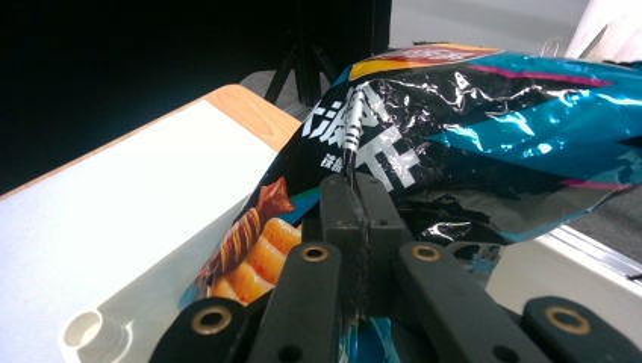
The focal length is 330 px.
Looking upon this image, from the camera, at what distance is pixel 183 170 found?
0.338m

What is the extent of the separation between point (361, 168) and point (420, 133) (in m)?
0.023

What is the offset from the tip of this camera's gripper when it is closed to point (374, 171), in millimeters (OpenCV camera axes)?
(10, -10, 3)

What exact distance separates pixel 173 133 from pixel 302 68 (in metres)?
1.026

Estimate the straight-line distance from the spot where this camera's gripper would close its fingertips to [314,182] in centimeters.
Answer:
2.0

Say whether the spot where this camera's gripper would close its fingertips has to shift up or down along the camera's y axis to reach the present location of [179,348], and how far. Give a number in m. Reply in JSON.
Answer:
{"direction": "down", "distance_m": 0.019}

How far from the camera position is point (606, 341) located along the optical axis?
4.9 cm

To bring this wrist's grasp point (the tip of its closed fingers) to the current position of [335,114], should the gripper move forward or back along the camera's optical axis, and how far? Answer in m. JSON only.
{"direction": "forward", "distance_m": 0.024}

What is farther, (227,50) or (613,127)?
(227,50)

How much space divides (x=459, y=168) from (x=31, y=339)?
11.98 inches

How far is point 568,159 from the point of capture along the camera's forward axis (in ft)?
0.320

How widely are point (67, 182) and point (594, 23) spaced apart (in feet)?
6.023

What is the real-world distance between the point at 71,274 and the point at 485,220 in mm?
307

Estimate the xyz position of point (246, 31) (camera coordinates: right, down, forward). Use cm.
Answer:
(-25.3, -51.1, 111.6)

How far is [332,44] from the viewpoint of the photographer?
1.300 meters

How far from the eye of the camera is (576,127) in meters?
0.096

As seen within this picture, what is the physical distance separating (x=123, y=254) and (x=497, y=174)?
0.286 metres

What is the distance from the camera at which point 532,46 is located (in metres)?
1.272

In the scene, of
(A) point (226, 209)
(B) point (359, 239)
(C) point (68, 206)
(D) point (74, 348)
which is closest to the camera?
(B) point (359, 239)

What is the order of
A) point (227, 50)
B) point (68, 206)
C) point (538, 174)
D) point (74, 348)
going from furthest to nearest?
1. point (227, 50)
2. point (68, 206)
3. point (74, 348)
4. point (538, 174)

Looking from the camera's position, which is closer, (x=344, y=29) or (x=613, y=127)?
(x=613, y=127)

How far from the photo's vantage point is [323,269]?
65mm

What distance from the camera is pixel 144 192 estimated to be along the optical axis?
0.321 metres

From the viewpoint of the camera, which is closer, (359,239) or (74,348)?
(359,239)

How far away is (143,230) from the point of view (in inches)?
11.39

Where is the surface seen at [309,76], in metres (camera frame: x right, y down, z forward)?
(-0.044, -0.428, 1.344)

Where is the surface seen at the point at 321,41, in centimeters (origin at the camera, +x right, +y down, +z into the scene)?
(0.6, -55.6, 130.8)
